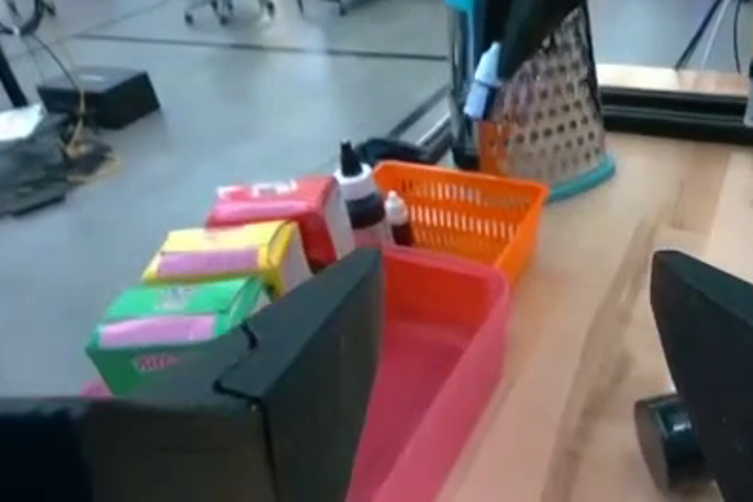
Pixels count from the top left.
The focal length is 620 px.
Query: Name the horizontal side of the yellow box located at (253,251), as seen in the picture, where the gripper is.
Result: Right.
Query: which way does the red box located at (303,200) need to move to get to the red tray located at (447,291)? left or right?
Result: Right.
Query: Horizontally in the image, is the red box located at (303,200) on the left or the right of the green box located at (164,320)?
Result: Right.
